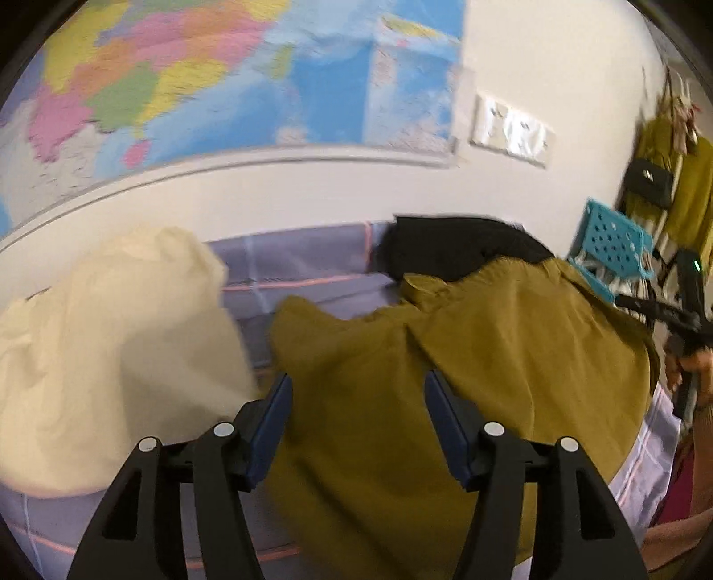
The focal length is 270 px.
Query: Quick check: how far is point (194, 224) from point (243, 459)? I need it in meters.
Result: about 0.307 m
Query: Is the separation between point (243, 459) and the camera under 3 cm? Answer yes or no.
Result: no
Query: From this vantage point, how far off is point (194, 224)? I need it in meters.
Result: about 0.279 m
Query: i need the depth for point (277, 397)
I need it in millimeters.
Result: about 93 mm
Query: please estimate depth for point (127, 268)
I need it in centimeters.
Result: about 16.1 cm
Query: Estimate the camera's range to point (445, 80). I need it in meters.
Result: about 0.272 m
